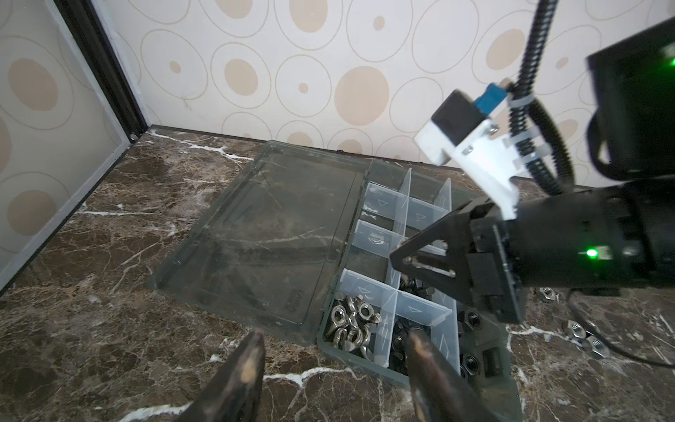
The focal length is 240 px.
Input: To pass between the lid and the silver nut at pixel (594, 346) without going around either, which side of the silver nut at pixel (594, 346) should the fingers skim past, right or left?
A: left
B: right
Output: A
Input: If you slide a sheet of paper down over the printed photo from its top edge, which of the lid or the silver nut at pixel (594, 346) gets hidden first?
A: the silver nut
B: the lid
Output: B
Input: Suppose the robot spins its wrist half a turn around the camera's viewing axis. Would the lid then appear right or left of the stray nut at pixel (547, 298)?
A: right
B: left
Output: A
